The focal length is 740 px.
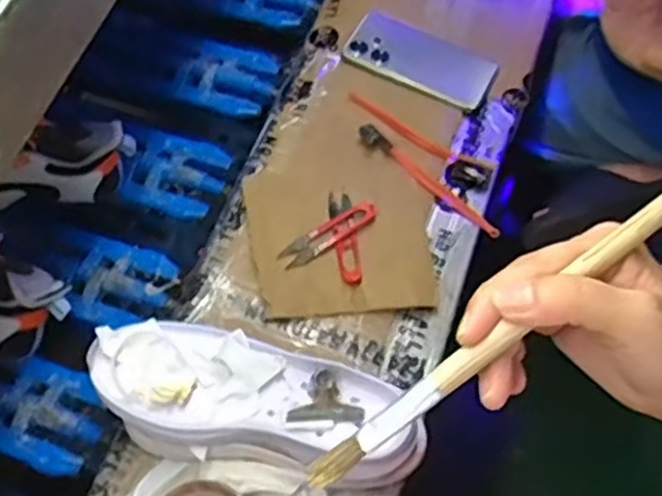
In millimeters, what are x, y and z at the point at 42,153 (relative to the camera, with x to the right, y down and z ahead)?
(-277, -91, 689)

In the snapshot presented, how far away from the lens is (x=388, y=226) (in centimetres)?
71.7

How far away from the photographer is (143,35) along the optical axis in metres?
0.908

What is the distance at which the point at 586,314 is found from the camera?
304 mm

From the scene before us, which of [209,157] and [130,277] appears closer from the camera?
[130,277]

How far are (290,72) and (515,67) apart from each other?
247 millimetres

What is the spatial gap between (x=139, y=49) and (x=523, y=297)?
0.741 meters

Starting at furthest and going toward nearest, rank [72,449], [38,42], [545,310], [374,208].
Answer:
[374,208]
[72,449]
[38,42]
[545,310]

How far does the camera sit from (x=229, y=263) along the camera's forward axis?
2.264 feet

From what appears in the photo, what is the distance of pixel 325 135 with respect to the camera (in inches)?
30.12

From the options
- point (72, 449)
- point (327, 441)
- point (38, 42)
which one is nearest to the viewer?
point (38, 42)

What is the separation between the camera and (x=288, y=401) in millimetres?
576

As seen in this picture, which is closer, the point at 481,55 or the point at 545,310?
the point at 545,310

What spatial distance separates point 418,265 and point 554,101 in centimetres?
39.8

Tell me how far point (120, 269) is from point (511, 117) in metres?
0.433

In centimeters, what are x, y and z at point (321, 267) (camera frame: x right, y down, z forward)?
(-0.9, 1.8, 67.7)

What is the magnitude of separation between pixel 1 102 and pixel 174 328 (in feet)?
0.894

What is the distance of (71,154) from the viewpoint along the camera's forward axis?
700 mm

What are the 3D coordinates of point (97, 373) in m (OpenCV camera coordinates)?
(-0.179, 0.096, 0.550)

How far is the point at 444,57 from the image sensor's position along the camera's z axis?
81.3cm

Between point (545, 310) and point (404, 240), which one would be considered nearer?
point (545, 310)

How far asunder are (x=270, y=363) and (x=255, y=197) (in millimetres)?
201

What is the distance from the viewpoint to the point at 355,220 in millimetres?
704
